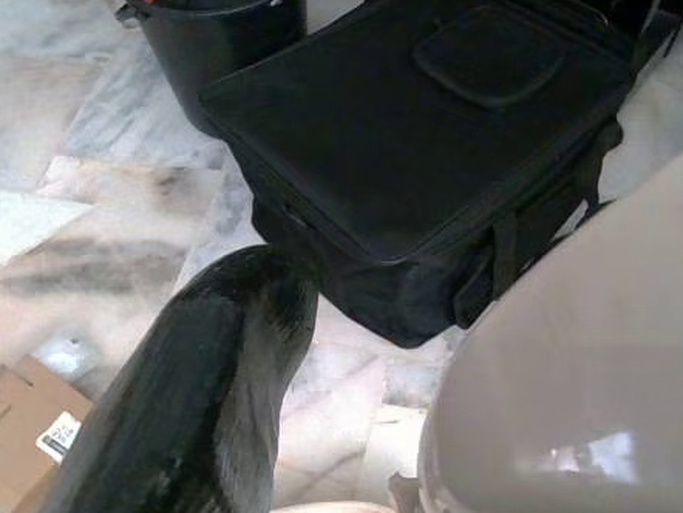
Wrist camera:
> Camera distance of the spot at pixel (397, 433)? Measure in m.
0.777
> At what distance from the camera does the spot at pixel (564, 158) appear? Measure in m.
0.723
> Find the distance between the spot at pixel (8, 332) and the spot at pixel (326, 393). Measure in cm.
45.5
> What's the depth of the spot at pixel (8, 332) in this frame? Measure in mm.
897
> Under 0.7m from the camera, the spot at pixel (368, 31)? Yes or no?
no
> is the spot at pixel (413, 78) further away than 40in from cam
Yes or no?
no
